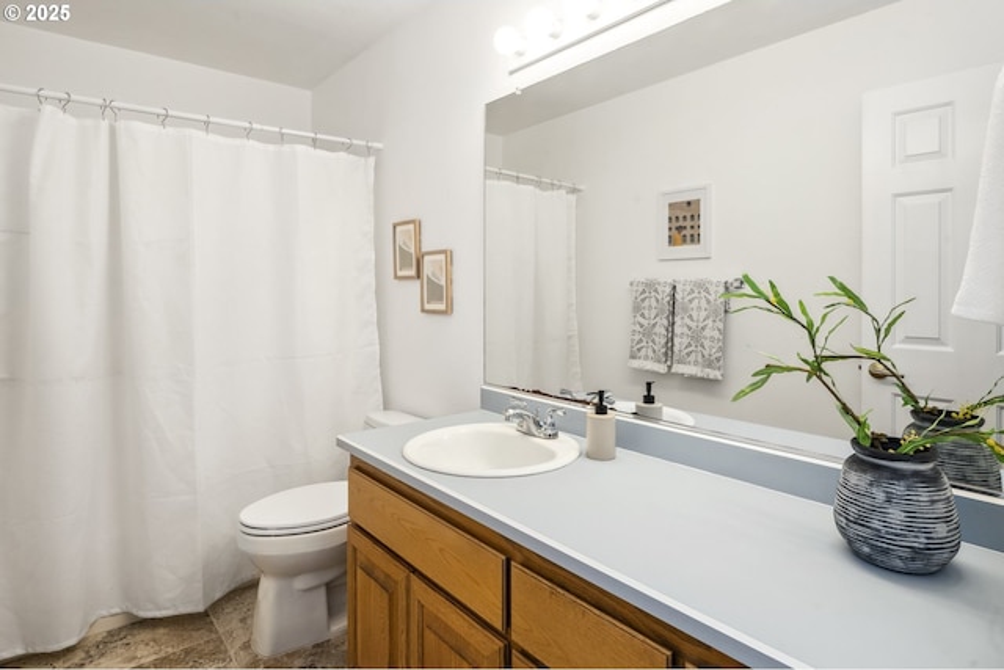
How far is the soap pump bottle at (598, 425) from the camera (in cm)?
135.9
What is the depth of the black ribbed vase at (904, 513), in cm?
80.4
